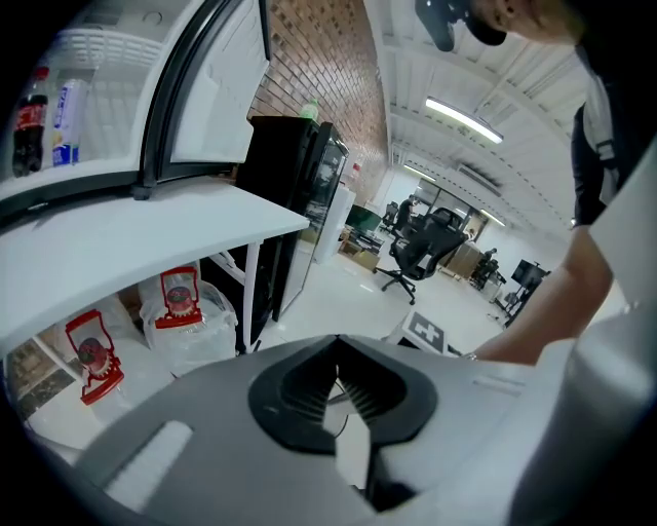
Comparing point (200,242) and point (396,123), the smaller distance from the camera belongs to point (200,242).
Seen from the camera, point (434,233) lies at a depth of 1.31 m.
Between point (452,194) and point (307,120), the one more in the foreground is point (307,120).
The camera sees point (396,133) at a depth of 3.04 m.
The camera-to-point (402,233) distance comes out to 1.69 m.
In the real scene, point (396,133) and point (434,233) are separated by 3.46 m, point to point.
